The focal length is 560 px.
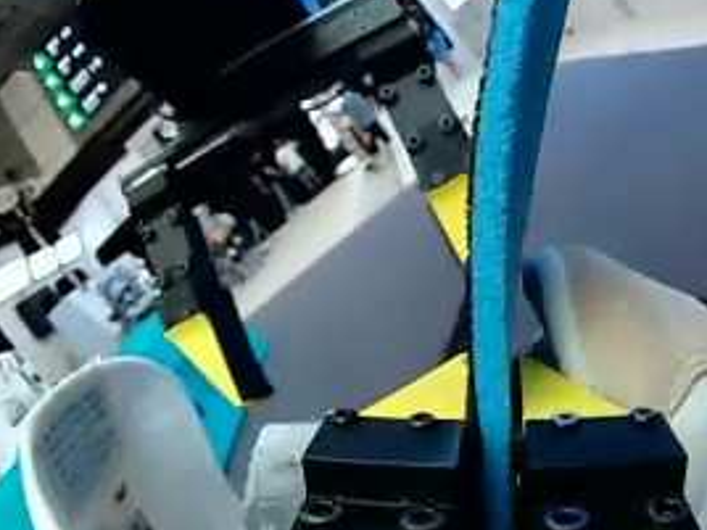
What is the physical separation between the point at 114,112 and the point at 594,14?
5.68 meters

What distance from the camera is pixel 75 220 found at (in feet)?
22.81

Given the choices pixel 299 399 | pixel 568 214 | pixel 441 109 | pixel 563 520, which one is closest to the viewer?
pixel 563 520

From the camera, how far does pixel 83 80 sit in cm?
629.1

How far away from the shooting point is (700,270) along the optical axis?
0.802ft

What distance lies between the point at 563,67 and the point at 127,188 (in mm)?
874

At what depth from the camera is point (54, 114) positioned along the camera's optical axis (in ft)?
21.05

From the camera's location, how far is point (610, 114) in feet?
1.71

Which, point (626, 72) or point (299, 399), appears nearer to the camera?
point (299, 399)

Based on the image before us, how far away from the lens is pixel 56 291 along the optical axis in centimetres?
683.5

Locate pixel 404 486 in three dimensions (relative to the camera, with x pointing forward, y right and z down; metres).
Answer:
(0.073, 0.005, 0.031)

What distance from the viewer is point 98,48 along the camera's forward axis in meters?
0.16

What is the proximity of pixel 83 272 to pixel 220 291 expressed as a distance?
7771 millimetres

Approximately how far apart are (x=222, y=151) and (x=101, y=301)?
299.40 inches

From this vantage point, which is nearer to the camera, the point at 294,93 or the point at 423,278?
the point at 294,93

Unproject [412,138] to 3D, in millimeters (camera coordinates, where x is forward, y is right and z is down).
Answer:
(172, 18, -40)

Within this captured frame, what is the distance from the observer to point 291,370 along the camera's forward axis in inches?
24.83

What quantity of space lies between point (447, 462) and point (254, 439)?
498 mm

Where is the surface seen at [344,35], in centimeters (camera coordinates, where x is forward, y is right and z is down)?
(17.8, -0.5, -7.6)

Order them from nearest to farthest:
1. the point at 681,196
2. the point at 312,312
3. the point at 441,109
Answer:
1. the point at 441,109
2. the point at 681,196
3. the point at 312,312

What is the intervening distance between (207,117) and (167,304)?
71mm

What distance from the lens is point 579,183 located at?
448 millimetres

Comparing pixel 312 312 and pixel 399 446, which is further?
pixel 312 312
